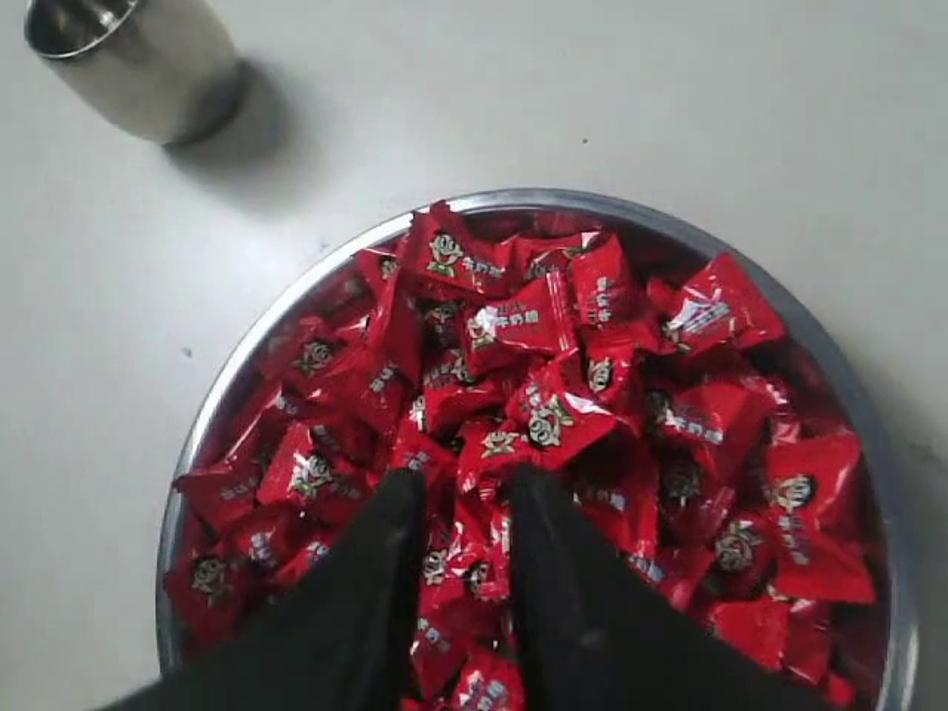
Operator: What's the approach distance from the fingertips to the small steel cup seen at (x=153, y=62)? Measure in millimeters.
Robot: 236 millimeters
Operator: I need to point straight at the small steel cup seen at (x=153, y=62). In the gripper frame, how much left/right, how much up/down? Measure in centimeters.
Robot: 13.4 centimeters to the left, 6.7 centimeters up
